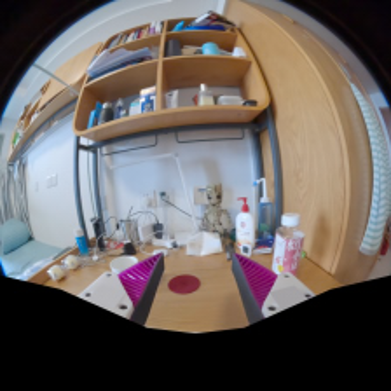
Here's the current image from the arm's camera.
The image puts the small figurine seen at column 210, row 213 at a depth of 0.616 m.
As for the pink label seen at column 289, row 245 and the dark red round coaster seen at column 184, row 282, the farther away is the dark red round coaster.
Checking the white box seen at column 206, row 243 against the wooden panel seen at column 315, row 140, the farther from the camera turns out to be the white box.
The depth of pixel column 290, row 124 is 0.405 m.
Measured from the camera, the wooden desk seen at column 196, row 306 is 0.272 m away.
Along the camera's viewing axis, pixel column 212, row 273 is 0.409 m out.
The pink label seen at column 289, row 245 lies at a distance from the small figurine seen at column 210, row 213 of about 0.401 m.
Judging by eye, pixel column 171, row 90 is 0.675 m from the camera.
